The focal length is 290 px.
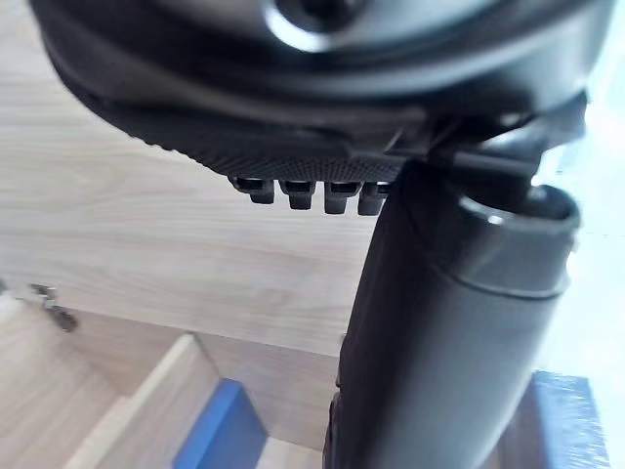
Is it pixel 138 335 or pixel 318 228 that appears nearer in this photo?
pixel 318 228

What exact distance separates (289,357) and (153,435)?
0.191 m

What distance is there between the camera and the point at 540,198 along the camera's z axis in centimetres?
4.5

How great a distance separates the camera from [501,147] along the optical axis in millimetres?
45

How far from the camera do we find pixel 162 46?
1.59 inches

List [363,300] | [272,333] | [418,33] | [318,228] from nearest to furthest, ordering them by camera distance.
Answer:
[418,33], [363,300], [318,228], [272,333]

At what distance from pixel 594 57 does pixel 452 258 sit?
3.4 cm

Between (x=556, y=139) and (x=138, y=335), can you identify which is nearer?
(x=556, y=139)

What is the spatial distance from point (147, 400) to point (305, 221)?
0.292 meters

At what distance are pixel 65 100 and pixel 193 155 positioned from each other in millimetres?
360

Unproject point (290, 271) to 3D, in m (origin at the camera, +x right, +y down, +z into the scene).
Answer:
(-0.036, 0.020, 0.299)

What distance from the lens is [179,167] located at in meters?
0.287

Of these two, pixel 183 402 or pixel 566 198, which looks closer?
pixel 566 198

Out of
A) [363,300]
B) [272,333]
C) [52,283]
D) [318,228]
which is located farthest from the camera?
[52,283]

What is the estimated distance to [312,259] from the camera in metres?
0.284

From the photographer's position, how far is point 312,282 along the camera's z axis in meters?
0.297

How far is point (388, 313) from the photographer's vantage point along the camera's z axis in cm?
5.3

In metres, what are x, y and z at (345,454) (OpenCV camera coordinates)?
(0.005, 0.047, 0.068)

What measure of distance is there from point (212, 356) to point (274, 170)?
422 mm

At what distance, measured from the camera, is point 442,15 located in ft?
0.117

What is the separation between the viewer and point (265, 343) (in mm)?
367

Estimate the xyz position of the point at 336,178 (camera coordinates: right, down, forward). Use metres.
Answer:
(0.003, -0.017, 0.068)
